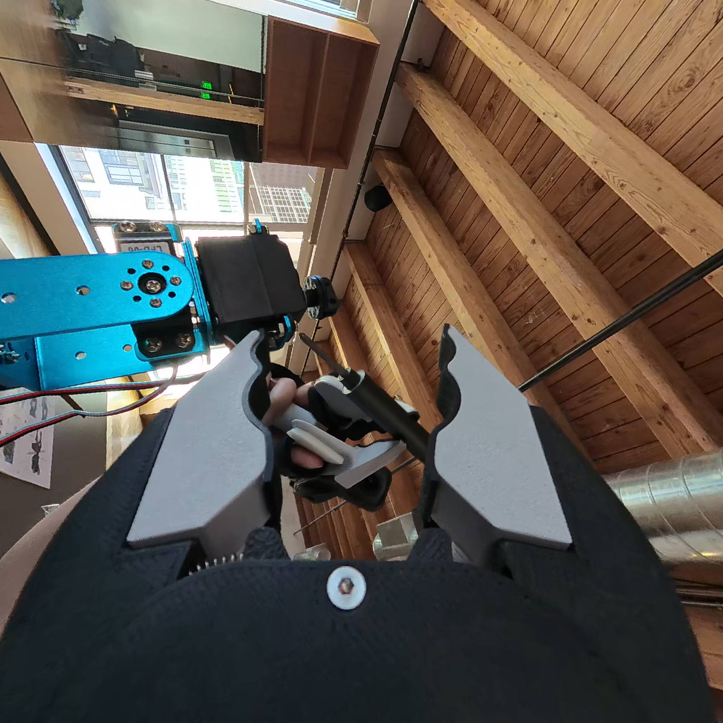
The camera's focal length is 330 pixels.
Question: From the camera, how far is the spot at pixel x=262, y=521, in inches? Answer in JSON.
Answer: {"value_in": 2.9}

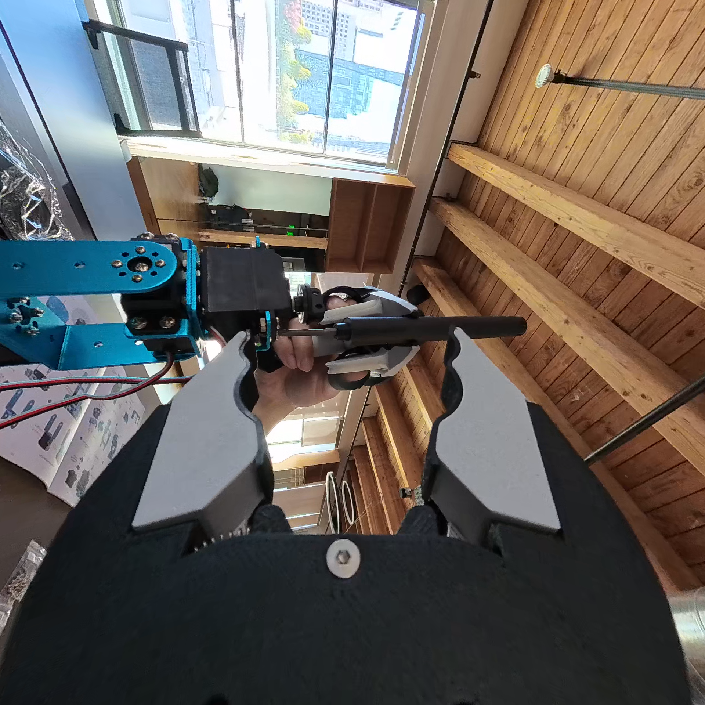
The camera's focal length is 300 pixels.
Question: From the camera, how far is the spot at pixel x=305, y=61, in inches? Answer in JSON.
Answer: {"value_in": 101.5}

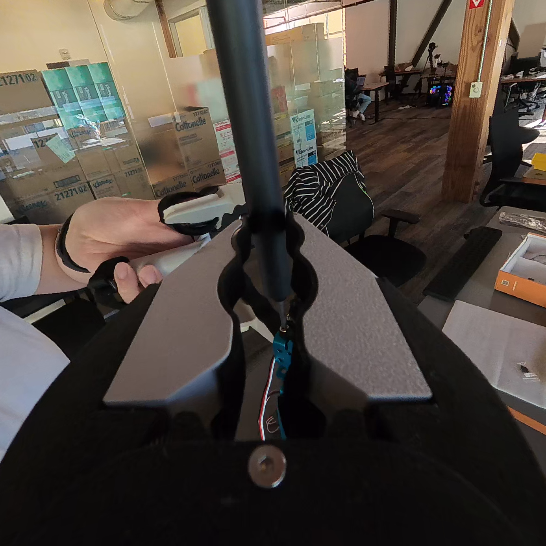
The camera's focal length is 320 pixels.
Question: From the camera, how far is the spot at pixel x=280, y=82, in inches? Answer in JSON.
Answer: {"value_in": 117.0}

